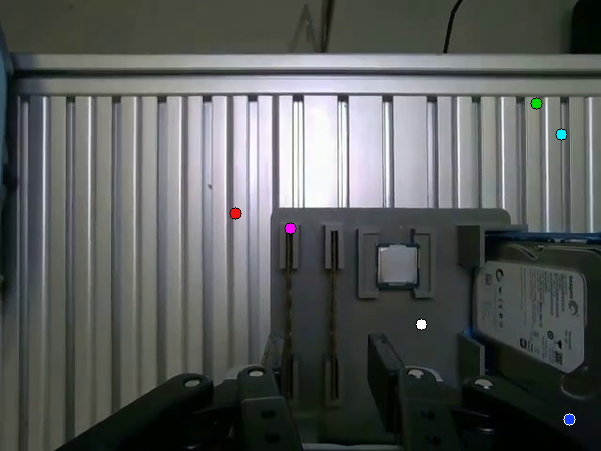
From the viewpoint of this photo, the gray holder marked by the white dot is 31.6cm away.
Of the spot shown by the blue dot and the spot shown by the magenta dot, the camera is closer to the spot shown by the blue dot.
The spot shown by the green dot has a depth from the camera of 32.7cm.
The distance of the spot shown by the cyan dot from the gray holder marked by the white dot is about 21.2cm.
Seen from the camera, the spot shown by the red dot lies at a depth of 32.3cm.
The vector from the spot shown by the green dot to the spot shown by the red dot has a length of 28.5cm.
